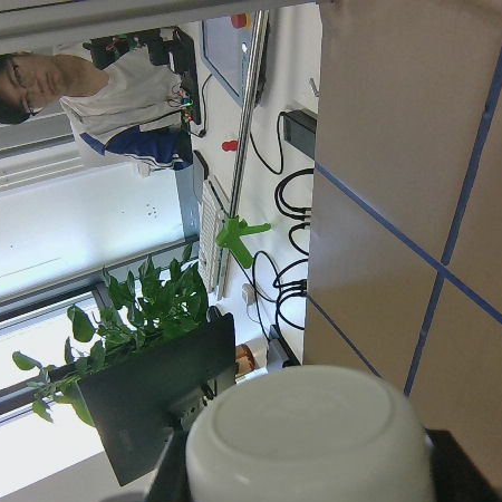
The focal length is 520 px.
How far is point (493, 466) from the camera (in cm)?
56.3
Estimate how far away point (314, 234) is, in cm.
75.0
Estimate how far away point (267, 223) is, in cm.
107.2
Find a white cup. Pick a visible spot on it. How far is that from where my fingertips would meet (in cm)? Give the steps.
Where the fingertips would meet: pixel (309, 454), depth ≈ 16.0 cm
White cup: pixel (307, 451), depth ≈ 11.2 cm
Forward = object depth − fingertip depth = 11.2 − 16.0 = -4.8 cm
Right of the fingertips ≈ -0.4 cm
Down from the fingertips ≈ -1.8 cm
Total distance = √(forward² + right² + down²) = √((-4.8)² + (-0.4)² + (-1.8)²) = 5.1 cm
